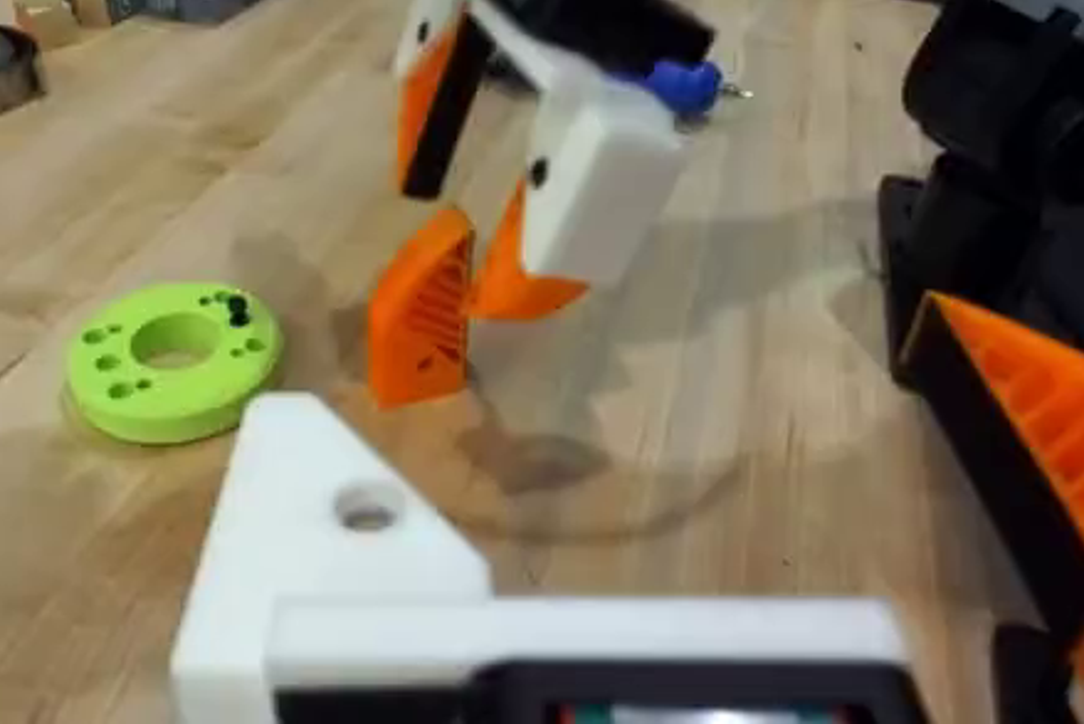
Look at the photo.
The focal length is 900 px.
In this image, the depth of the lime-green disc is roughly 0.41 m.
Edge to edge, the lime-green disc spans 0.08 m.
